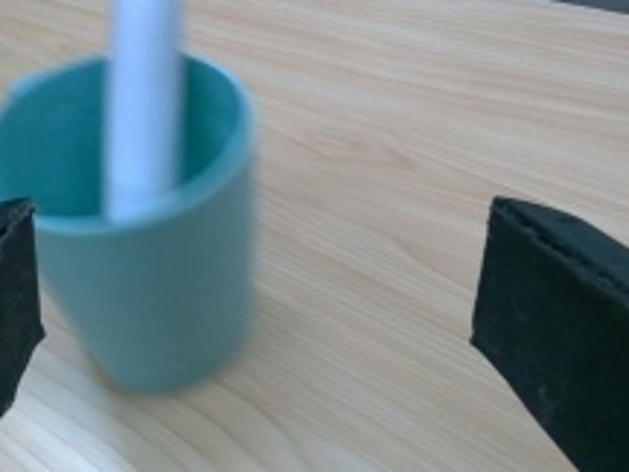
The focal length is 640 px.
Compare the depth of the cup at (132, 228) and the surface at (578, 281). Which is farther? the cup at (132, 228)
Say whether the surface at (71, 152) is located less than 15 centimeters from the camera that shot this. no
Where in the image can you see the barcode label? I can't find the barcode label in this picture.
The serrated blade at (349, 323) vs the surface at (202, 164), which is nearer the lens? I can't see the serrated blade here.
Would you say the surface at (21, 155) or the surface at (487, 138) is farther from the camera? the surface at (487, 138)
